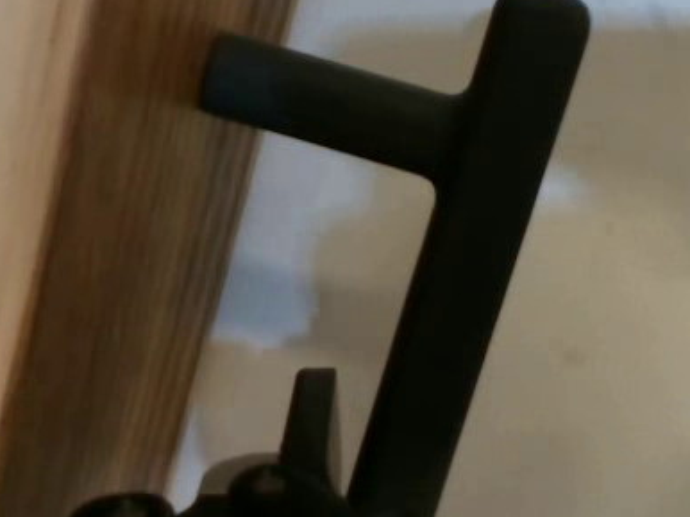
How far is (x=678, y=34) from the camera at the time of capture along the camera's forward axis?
218mm

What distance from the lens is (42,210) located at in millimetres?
128

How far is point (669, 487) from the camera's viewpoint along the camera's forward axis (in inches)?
9.40

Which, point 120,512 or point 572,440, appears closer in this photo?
point 120,512

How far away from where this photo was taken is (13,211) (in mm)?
128

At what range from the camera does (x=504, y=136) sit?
0.15 meters

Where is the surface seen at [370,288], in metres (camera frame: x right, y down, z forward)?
(0.006, 0.007, 0.240)

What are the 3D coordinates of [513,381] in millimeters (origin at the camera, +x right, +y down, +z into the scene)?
(37, 27, 240)

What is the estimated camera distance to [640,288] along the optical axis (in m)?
0.23

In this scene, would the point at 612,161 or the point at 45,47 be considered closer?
the point at 45,47

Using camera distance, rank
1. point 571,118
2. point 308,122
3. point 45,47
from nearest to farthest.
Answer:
point 45,47
point 308,122
point 571,118

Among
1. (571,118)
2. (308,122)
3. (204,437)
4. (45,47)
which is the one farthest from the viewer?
(204,437)

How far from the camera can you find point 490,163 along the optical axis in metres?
0.15

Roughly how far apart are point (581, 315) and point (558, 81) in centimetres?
9.3

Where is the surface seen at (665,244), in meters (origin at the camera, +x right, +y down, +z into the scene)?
(0.068, -0.003, 0.228)

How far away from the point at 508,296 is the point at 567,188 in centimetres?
2.7

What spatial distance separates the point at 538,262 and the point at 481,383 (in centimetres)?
3.0

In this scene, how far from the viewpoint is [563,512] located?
244 mm

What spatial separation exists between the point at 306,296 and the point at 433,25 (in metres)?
0.07

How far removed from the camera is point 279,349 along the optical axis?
24.7 centimetres

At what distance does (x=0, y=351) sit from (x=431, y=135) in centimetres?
6.8

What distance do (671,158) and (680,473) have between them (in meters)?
0.07
